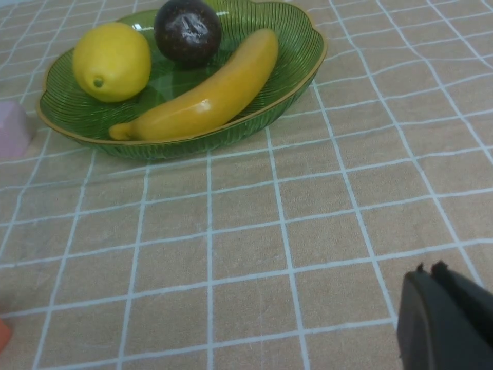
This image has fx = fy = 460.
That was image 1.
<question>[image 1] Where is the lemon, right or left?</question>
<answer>left</answer>
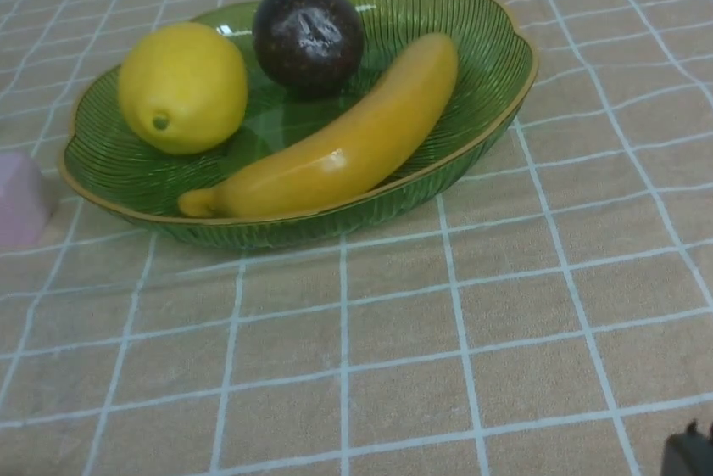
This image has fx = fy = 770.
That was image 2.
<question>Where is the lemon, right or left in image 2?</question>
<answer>left</answer>
